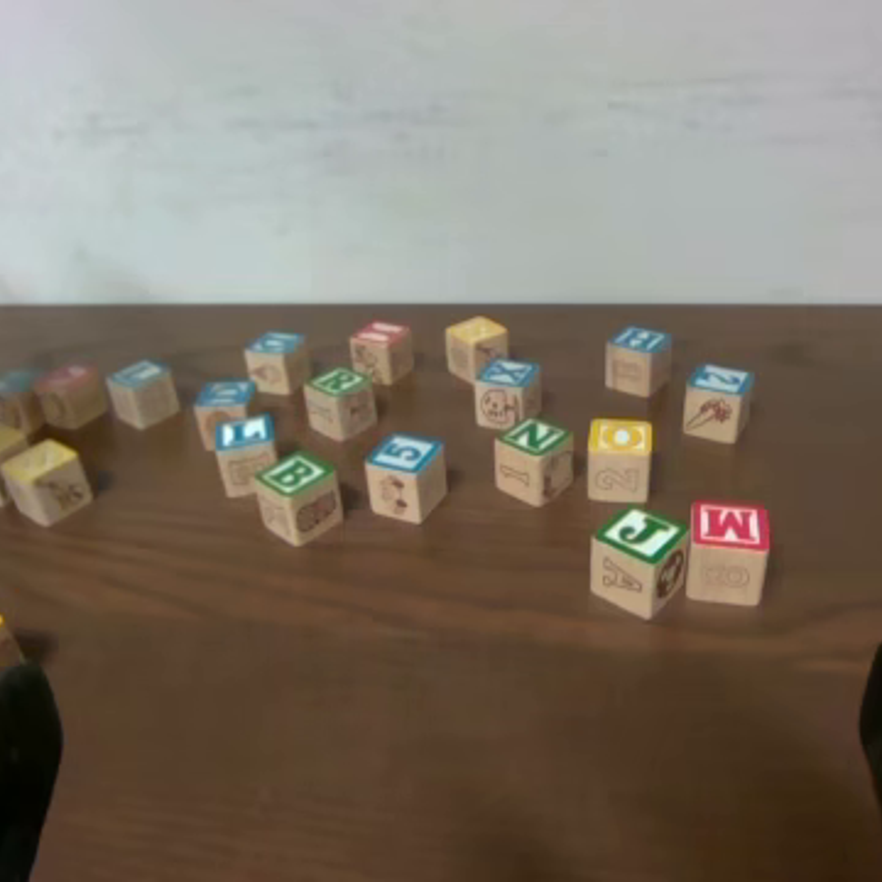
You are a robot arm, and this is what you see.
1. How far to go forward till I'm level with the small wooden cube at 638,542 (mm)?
About 206 millimetres.
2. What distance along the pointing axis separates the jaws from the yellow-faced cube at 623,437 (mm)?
Approx. 286 millimetres.
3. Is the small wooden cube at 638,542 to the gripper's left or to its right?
Right, that's it.
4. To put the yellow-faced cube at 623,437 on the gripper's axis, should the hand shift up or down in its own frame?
Shift down.
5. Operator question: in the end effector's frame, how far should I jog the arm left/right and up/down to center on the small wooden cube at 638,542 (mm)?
Move 78 millimetres right and 102 millimetres down.
